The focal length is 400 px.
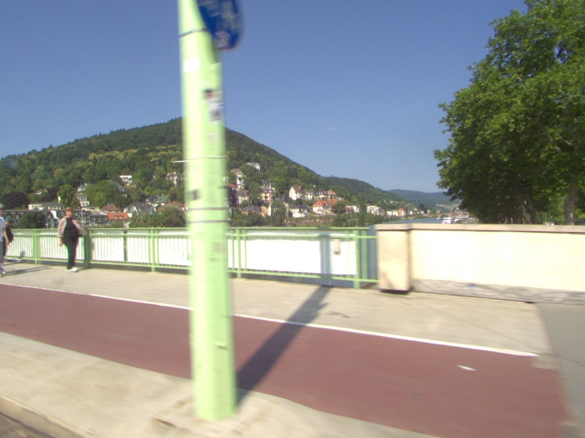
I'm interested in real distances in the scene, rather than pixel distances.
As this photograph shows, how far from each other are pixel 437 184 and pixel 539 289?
3530 cm

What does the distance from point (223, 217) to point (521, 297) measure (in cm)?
542

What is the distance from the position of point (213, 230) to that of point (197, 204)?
20 cm

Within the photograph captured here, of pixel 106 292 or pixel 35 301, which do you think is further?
pixel 106 292

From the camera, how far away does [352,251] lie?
7307 mm

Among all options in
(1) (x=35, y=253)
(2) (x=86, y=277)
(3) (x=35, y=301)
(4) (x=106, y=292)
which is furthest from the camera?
(1) (x=35, y=253)

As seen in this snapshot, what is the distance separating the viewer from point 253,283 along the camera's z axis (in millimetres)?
7787

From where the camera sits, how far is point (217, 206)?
107 inches

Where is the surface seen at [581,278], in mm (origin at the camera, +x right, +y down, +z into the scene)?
(4067, 806, 6006)

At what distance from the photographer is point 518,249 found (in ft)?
20.9

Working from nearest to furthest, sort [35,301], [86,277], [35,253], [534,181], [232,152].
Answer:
1. [232,152]
2. [35,301]
3. [86,277]
4. [35,253]
5. [534,181]

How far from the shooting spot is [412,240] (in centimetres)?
682

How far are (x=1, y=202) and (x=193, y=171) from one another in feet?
32.1

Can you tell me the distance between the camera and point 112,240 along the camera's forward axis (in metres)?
10.2

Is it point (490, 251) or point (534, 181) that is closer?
point (490, 251)

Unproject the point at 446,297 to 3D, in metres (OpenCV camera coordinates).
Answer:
(2.47, 1.21, 6.66)

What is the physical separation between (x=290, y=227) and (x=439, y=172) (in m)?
33.0

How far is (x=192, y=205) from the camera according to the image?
8.92 feet

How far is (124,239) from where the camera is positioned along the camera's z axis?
1000 cm

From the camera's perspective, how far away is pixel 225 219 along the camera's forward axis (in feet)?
9.04

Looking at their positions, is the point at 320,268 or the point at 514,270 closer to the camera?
the point at 514,270

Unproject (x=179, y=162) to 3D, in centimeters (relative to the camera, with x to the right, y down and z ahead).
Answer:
(-80, -39, 277)

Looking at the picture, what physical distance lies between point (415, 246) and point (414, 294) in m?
0.78
